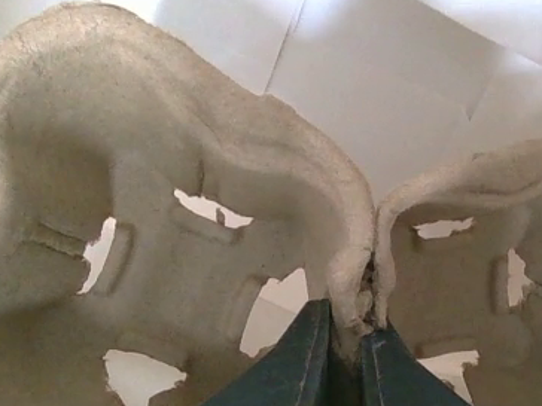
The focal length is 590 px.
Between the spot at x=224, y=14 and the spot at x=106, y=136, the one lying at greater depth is the spot at x=224, y=14.
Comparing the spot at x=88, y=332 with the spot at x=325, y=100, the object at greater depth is the spot at x=325, y=100.
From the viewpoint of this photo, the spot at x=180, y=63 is 4.9in away.
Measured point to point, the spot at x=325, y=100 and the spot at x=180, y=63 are 4.1in apart.
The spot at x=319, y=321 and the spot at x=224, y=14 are 5.2in apart.
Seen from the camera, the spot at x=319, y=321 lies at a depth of 4.9in.
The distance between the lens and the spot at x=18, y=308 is 5.5in.
